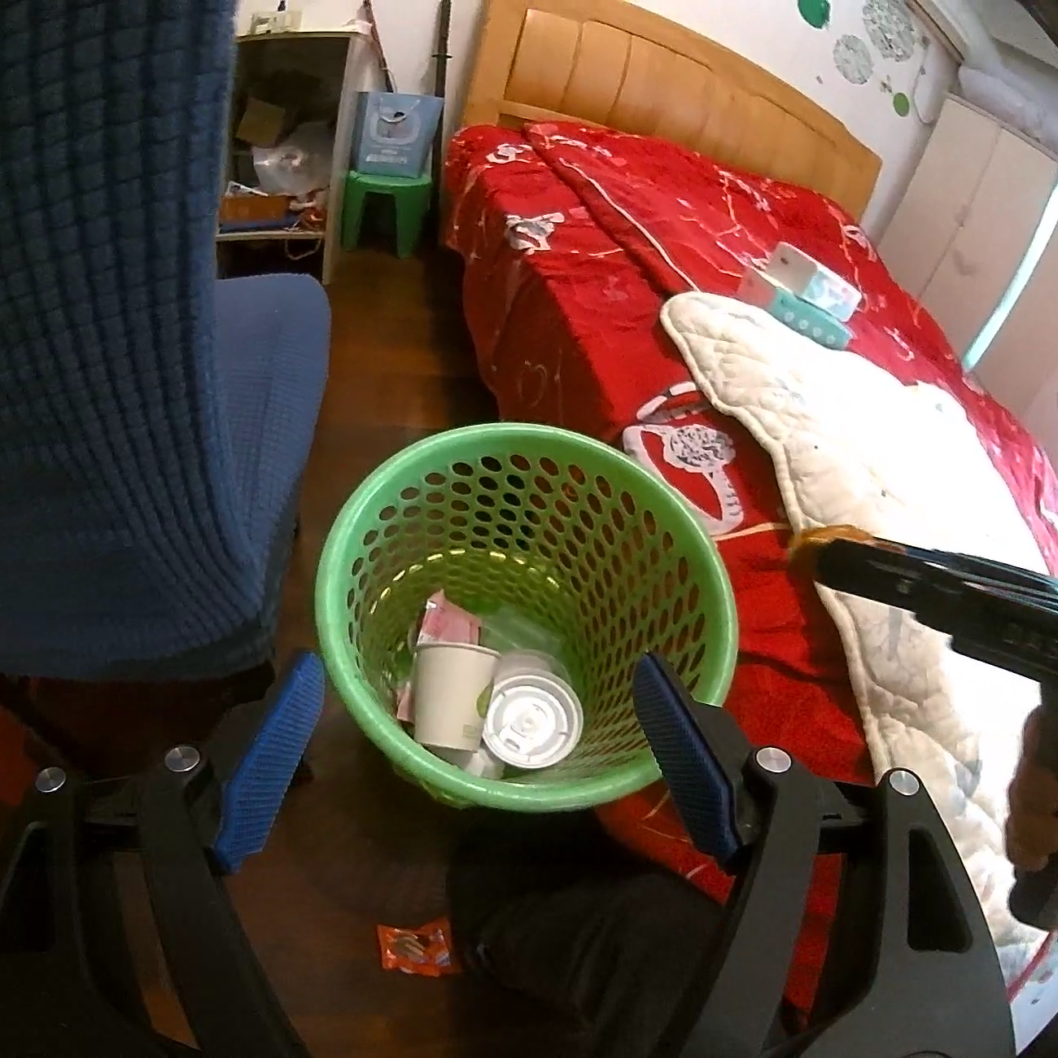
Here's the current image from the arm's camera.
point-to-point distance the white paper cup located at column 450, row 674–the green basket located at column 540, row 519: 15 cm.
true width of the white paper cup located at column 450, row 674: 6 cm.
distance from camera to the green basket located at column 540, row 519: 44 cm.
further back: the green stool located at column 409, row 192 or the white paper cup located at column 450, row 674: The green stool.
